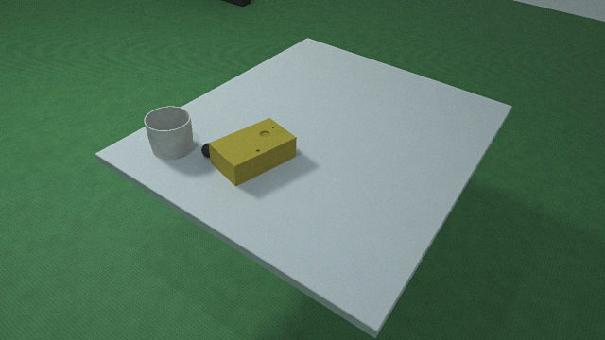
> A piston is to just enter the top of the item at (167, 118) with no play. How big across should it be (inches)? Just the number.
4.7
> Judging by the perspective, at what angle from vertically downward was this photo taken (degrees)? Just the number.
50
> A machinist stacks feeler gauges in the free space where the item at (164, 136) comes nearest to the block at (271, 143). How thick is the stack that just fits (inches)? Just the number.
2.9
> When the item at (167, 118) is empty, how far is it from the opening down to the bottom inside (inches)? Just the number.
3.9
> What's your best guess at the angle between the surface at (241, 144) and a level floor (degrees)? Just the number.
0
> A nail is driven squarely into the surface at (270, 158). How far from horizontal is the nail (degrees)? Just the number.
0
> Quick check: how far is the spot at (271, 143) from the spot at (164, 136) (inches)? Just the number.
11.4
